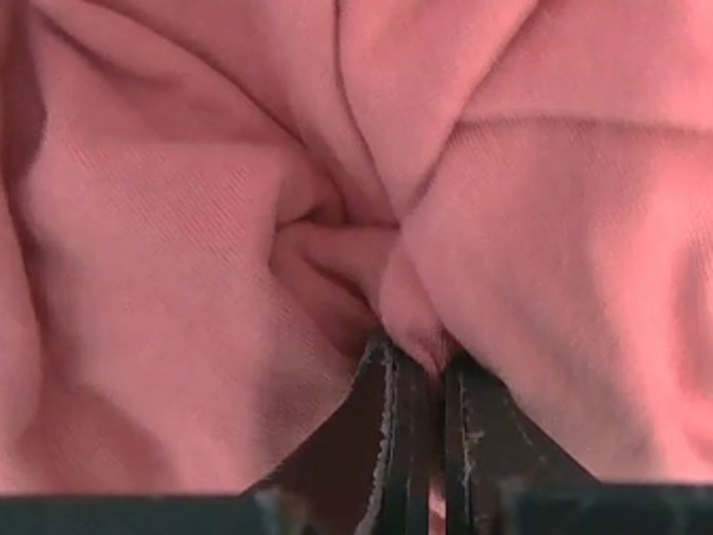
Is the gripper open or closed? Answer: The gripper is closed or nearly closed, with its fingertips close together.
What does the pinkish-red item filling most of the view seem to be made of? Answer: Soft woven or knitted fabric
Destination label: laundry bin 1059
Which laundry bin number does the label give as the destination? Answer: The label gives laundry bin 1059.
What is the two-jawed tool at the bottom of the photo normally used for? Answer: It is used for gripping and picking things up.
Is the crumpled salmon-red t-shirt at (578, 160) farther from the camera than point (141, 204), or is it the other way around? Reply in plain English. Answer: Point (141, 204) sits farther back.
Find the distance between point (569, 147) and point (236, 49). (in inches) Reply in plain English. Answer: 2.1in or so.
